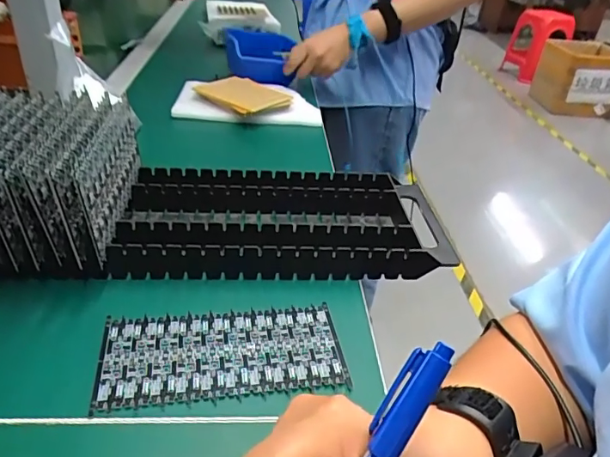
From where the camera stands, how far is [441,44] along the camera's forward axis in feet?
3.079

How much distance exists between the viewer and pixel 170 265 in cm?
39.5

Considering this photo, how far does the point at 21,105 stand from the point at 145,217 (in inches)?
5.68

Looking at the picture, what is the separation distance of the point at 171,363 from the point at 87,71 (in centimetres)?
42.7

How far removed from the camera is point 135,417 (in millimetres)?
297

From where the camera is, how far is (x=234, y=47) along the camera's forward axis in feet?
2.509

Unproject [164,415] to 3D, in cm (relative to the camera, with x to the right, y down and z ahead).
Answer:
(-8.6, 11.4, 30.0)

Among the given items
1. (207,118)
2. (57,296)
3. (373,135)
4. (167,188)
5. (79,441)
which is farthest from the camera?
(373,135)

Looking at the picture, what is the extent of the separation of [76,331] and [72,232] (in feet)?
0.236

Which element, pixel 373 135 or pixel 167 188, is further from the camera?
pixel 373 135

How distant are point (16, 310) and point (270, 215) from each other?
0.752 feet

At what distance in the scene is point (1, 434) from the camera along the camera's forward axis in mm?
280

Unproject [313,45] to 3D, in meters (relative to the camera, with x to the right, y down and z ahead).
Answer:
(0.013, -0.297, 0.796)

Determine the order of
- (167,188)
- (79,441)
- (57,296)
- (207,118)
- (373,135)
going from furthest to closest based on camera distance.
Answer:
(373,135)
(207,118)
(167,188)
(57,296)
(79,441)

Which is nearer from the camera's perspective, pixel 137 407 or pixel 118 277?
pixel 137 407

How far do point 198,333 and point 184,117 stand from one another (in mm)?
410

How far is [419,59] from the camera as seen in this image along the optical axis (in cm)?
89.8

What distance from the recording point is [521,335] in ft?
1.148

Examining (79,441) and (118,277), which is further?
(118,277)

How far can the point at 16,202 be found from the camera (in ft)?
1.130

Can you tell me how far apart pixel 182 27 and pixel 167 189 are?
0.565 m

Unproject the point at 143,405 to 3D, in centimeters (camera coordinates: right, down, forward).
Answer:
(-10.0, 11.0, 30.3)

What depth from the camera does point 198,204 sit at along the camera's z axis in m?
0.477
